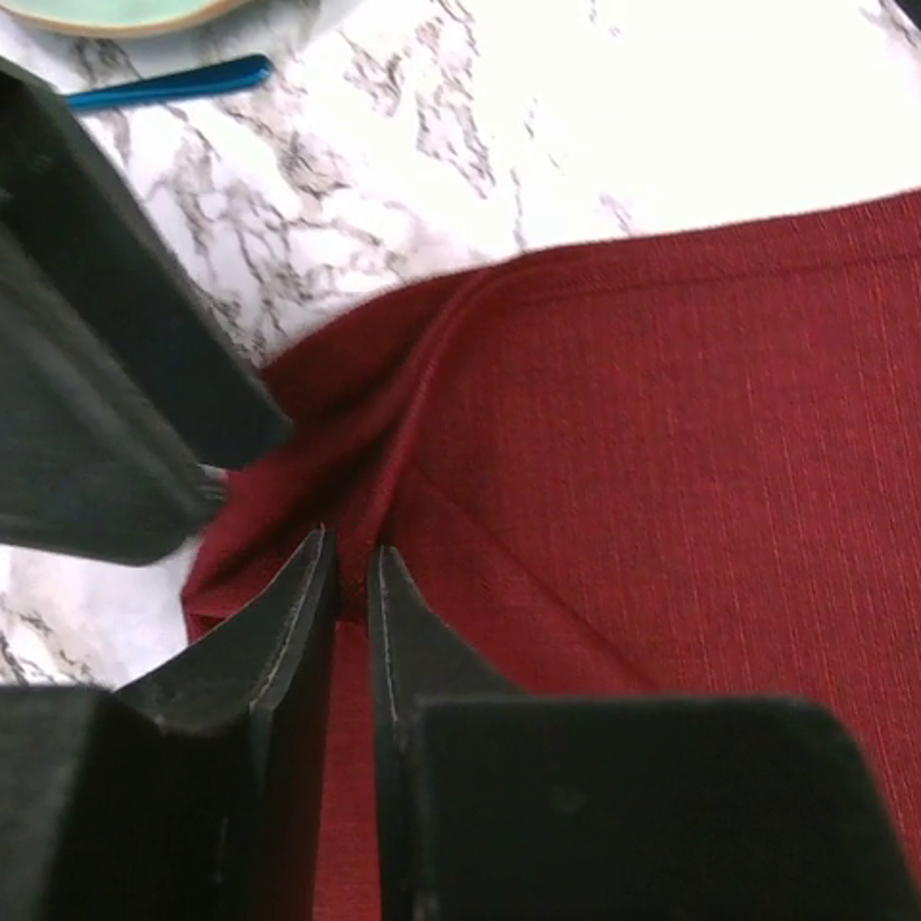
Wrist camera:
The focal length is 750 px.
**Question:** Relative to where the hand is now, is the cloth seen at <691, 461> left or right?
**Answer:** right

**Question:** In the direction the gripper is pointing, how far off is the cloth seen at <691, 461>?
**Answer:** ~0.04 m

